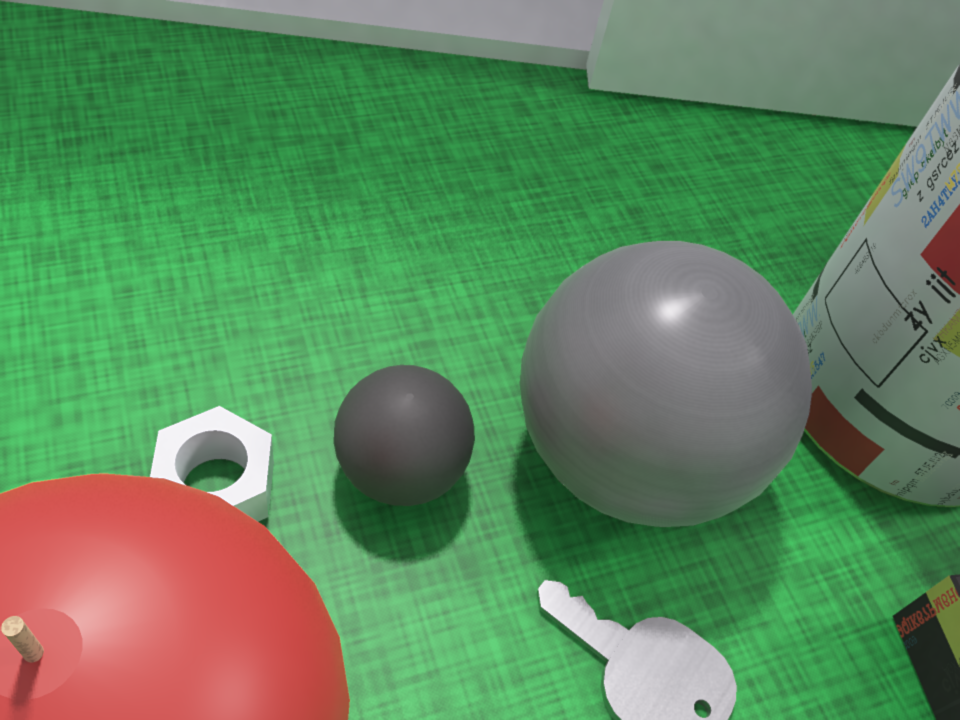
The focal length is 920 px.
[INFO] the nut at 220,443 camera range (centimeters): 22
[INFO] less depth (the surface at 175,348 vs the key at 646,662): key at 646,662
[INFO] the surface at 692,38 farther than the ball at 404,435 by (centimeters): 11
[INFO] the surface at 959,684 range from camera (centimeters): 20
[INFO] the surface at 24,675 depth from viewpoint (centimeters): 12
[INFO] closer one (the surface at 678,595, the surface at 86,698): surface at 86,698
[INFO] the nut at 220,443–the key at 646,662 distance (centimeters): 11
